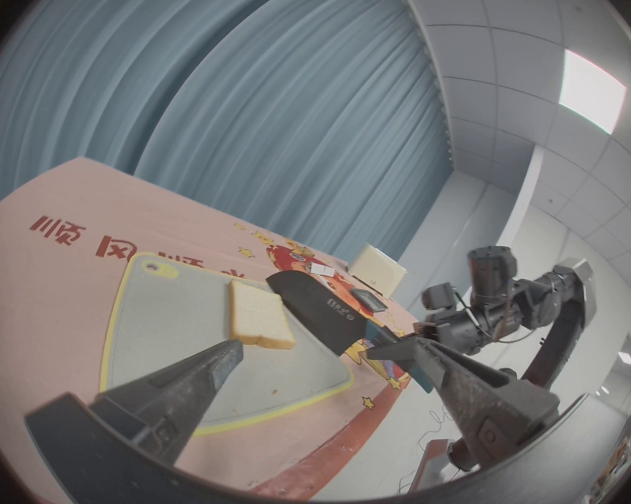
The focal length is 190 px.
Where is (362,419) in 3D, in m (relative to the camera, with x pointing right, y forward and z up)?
(0.050, 0.160, -0.184)

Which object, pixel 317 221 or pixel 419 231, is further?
pixel 419 231

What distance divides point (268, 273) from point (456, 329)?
322 millimetres

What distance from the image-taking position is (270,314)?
0.228 meters

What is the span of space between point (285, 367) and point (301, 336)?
66 millimetres

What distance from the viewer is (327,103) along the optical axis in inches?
39.14

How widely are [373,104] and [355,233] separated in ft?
3.830

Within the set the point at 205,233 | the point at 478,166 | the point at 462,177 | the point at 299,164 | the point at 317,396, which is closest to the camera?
the point at 317,396

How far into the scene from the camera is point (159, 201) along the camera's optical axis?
31.9 cm

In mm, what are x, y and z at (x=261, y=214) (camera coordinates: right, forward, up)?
(-341, 1163, 236)

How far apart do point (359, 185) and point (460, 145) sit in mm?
1941

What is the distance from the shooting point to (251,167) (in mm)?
971

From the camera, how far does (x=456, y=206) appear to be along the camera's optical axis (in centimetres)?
247.2

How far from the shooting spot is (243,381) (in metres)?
0.135

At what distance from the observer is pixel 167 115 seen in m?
0.546

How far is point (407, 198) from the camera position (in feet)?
6.909

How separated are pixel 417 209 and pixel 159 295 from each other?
2.847 metres

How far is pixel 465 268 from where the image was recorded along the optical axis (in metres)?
2.224

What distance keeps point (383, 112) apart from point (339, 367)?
68.11 inches

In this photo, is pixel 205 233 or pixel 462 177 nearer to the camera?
pixel 205 233

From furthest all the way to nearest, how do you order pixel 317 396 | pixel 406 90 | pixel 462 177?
1. pixel 462 177
2. pixel 406 90
3. pixel 317 396

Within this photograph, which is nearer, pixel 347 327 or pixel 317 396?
pixel 317 396

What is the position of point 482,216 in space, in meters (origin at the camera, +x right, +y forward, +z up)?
(2.483, 2.186, 0.535)
